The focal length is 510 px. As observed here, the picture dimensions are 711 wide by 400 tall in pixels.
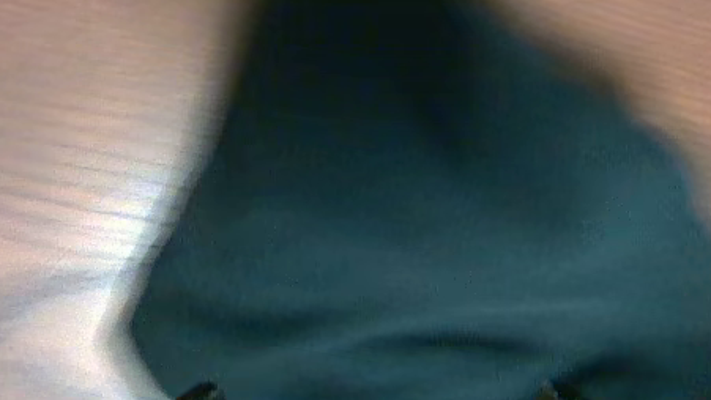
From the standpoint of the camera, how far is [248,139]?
19.6 centimetres

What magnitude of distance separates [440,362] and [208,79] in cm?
15.3

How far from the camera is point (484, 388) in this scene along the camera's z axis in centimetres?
23.3

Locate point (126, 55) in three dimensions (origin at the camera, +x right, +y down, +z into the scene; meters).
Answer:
(-0.080, -0.050, 0.185)

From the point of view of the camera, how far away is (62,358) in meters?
0.20

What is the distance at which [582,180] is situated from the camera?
0.22 meters

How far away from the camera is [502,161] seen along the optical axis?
0.696 feet

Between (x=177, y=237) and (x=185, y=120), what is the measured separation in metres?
0.04

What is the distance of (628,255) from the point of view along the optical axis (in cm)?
23.1

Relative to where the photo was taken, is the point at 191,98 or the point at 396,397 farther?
the point at 396,397

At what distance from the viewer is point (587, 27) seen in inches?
8.21

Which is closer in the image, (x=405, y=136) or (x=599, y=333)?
(x=405, y=136)

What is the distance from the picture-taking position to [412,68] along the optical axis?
201 millimetres

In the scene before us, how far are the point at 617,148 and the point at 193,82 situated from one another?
17.7cm

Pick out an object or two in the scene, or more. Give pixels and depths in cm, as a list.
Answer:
- dark cloth (424, 259): 20.8 cm

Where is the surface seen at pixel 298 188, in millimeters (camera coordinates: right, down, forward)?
(-21, -4, 199)

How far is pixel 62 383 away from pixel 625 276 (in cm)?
24.8

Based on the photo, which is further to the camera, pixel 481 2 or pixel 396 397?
pixel 396 397
